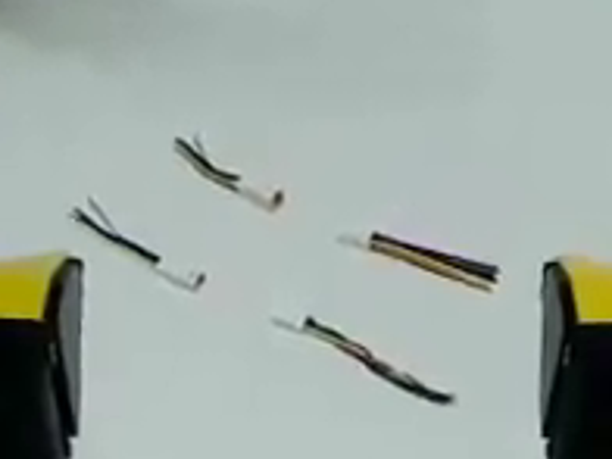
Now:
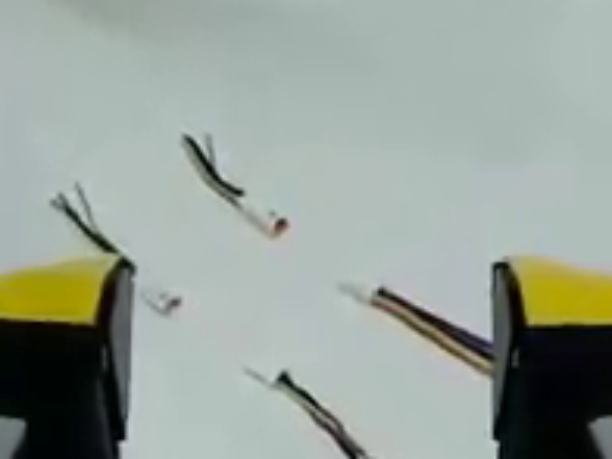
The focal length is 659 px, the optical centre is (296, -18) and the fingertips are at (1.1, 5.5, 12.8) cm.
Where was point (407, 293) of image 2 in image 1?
[396, 236]
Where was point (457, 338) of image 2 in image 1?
[452, 264]
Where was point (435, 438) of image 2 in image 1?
[449, 346]
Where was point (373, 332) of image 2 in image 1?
[377, 271]
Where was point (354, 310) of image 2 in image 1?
[357, 256]
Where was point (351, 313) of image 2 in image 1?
[355, 259]
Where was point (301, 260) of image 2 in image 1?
[302, 224]
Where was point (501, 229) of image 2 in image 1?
[479, 176]
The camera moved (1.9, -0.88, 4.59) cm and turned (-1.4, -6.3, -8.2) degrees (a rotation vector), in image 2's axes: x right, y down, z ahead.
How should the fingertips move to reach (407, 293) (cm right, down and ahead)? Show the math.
In image 1: (396, 236)
Lens distortion: too large to triangulate
Depth by eye ~ 27.0 cm
Right of the camera ~ 5.0 cm
Down from the camera ~ 14.0 cm
Offset = (right, down, depth) - fingertips = (5.0, 14.0, 27.0) - (1.1, 5.5, 12.8) = (3.9, 8.5, 14.2) cm
Is that point where the fingertips would close? no
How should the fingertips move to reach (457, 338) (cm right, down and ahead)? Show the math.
In image 1: (452, 264)
Lens distortion: too large to triangulate
Depth by eye ~ 24.6 cm
Right of the camera ~ 6.9 cm
Down from the camera ~ 15.3 cm
Offset = (right, down, depth) - fingertips = (6.9, 15.3, 24.6) - (1.1, 5.5, 12.8) = (5.8, 9.8, 11.8) cm
Is that point where the fingertips would close? no
